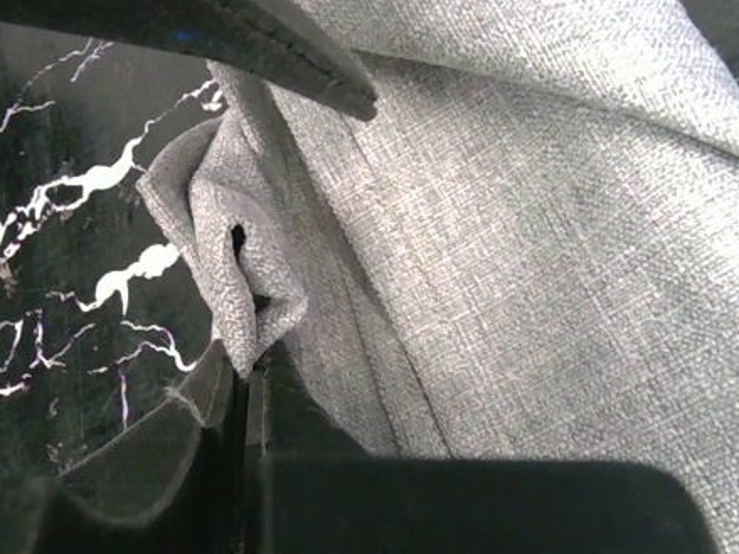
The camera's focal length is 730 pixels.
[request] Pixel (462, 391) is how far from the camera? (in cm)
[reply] Pixel (462, 391) sits about 13.9 cm away.
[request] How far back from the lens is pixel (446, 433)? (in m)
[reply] Estimated at 0.139 m.
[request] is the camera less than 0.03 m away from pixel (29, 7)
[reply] No
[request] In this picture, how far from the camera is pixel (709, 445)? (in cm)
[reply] It's 12.1 cm away.
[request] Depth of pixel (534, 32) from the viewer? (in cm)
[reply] I'd estimate 12.7 cm.
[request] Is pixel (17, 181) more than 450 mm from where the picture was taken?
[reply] No
